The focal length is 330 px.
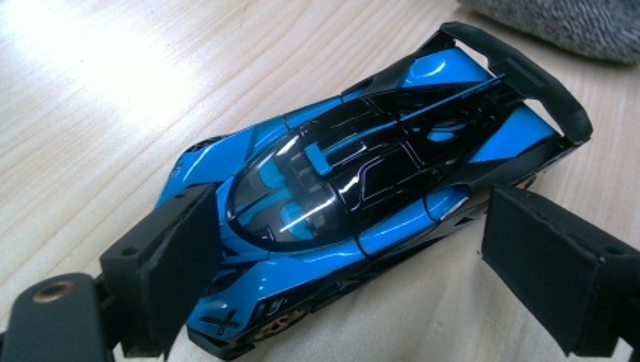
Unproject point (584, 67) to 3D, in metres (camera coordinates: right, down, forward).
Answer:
(0.133, -0.057, 0.163)

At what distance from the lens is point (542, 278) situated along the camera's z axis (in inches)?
2.74

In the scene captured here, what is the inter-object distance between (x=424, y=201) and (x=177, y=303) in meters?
0.073

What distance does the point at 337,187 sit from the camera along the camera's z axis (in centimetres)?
9.7

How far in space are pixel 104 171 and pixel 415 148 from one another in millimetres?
131

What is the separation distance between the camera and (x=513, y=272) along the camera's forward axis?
0.258 feet

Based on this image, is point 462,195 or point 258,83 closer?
point 462,195

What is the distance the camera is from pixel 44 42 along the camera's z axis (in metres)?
0.190

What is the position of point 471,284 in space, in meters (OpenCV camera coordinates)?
(0.052, 0.035, 0.112)

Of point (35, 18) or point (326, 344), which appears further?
point (35, 18)

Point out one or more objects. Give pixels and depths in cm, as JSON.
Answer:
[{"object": "blue toy car", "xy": [363, 181], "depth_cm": 9.7}, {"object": "grey cloth", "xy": [557, 26], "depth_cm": 15.5}]

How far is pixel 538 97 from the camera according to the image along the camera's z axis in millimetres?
112

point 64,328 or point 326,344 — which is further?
point 326,344

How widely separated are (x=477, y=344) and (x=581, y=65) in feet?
0.492

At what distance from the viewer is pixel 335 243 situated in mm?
98

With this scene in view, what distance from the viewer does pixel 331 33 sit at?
0.183 meters

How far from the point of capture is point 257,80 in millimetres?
167

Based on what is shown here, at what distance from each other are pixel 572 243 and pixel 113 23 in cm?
24.4
